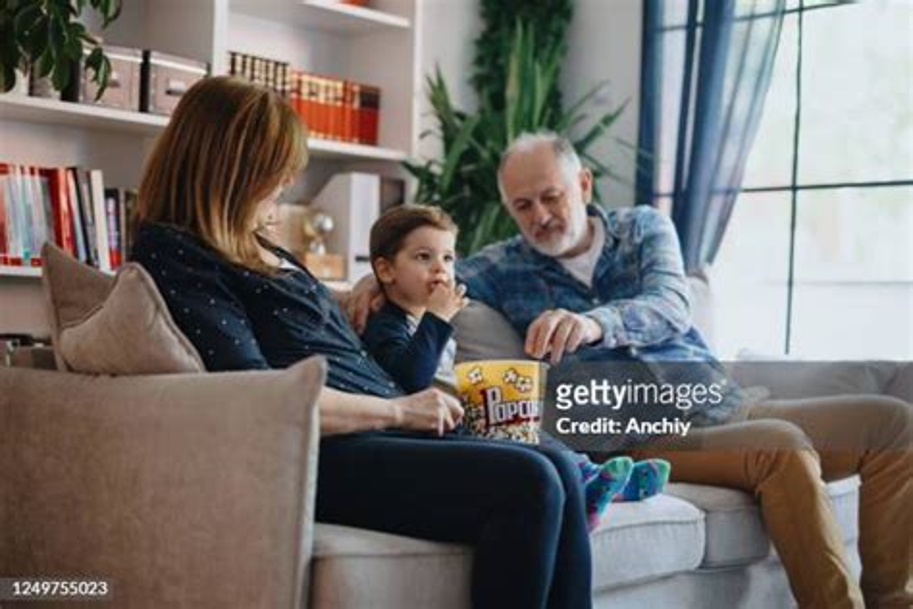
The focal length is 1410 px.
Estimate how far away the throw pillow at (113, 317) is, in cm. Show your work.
Endpoints: (54, 353), (197, 353)
Actual size ≈ 19.4 cm
Apparent size = 197 - 54 = 143 px
Distance from the camera = focal length * actual size / apparent size = 1410 * 19.4 / 143 = 191.3 cm
